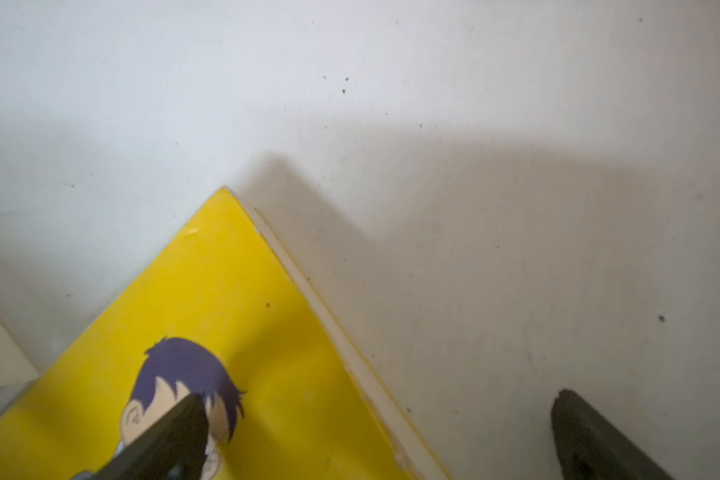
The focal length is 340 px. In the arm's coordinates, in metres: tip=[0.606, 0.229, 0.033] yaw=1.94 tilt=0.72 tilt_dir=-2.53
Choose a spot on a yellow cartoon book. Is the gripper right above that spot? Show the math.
Yellow cartoon book: pixel (223, 329)
Spot straight below the gripper: (385, 401)
Gap right in the image ≈ -0.048 m
Gap up in the image ≈ 0.021 m
Image right, in the arm's axes = (cos(yaw), sin(yaw)) = (cos(1.94), sin(1.94)) = (-0.361, 0.933)
Image up, in the arm's axes = (-sin(yaw), cos(yaw)) = (-0.933, -0.361)
Move = gap right × image right + gap up × image up = -0.048 × (-0.361, 0.933) + 0.021 × (-0.933, -0.361) = (-0.002, -0.052) m
Target = tip + move = (0.606, 0.229) + (-0.002, -0.052) = (0.604, 0.177) m
Length of the move = √((-0.002)² + (-0.052)²) = 0.052 m
Lined up (within 0.02 m)? 0.052 ≥ 0.02, so no
